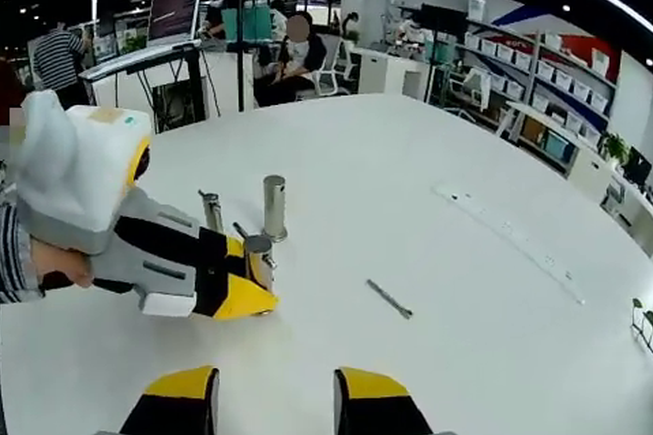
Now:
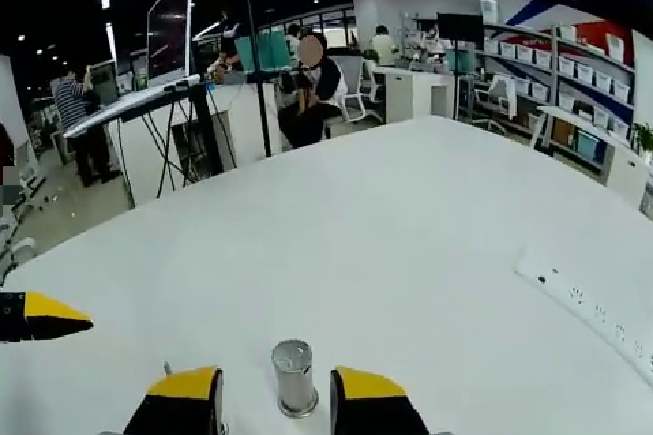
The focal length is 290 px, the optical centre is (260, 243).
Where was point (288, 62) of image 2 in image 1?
[269, 35]
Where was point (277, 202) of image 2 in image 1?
[257, 137]
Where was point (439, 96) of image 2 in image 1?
[412, 81]
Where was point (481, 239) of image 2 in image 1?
[409, 170]
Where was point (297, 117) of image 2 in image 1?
[270, 87]
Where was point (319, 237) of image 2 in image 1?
[287, 158]
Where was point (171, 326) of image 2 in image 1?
[184, 201]
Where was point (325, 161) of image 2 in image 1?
[298, 117]
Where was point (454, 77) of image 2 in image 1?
[430, 65]
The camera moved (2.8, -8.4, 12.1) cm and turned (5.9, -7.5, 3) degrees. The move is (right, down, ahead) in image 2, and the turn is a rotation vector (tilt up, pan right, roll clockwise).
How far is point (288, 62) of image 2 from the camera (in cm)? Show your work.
Match in image 1: (269, 35)
Lens distortion: too large to triangulate
Estimated depth ≈ 140.3 cm
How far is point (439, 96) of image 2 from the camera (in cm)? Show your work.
Match in image 1: (412, 81)
Lens distortion: too large to triangulate
Estimated depth ≈ 273.0 cm
